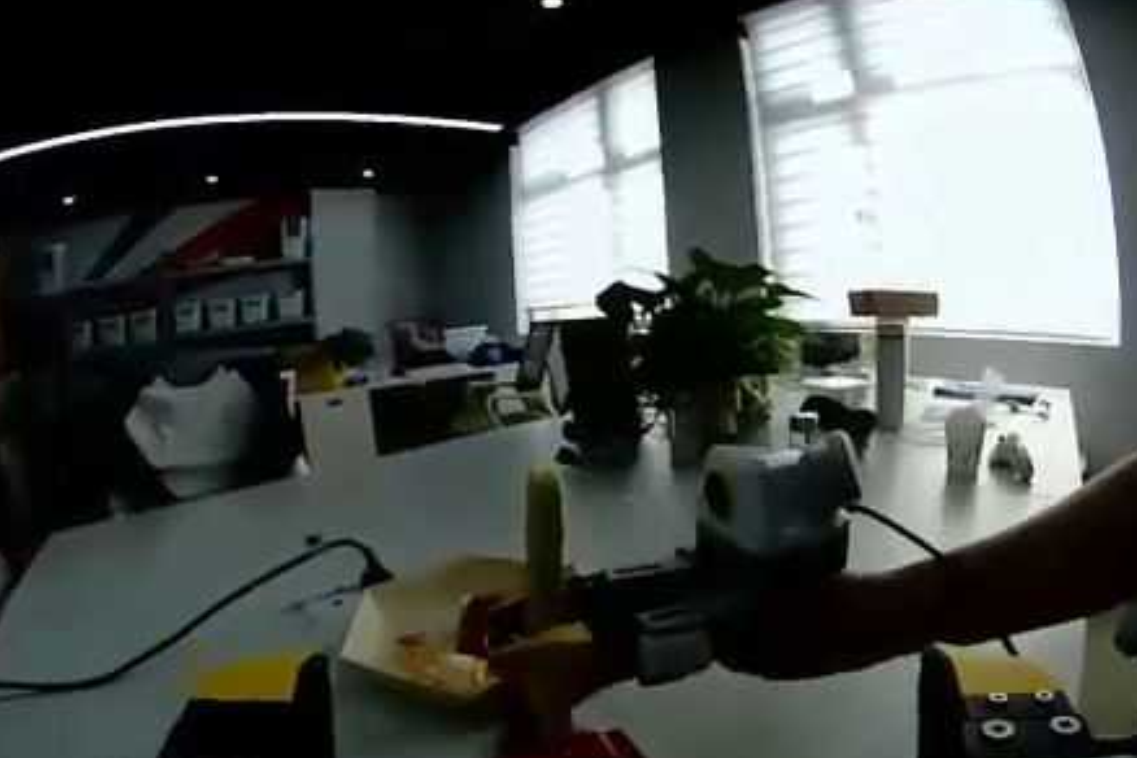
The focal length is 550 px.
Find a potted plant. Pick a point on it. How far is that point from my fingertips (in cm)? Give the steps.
Where the fingertips would meet: pixel (616, 628), depth: about 12.4 cm
Potted plant: pixel (712, 333), depth: about 89.5 cm
Ahead = object depth - fingertip depth = 89.5 - 12.4 = 77.1 cm
Right of the fingertips: about 14.5 cm
Down from the fingertips: about -19.1 cm
Distance = sqrt(ahead^2 + right^2 + down^2) = sqrt(77.1^2 + 14.5^2 + (-19.1)^2) = 80.7 cm
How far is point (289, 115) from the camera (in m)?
2.538
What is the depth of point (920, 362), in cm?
213.0
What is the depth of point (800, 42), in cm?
213.0
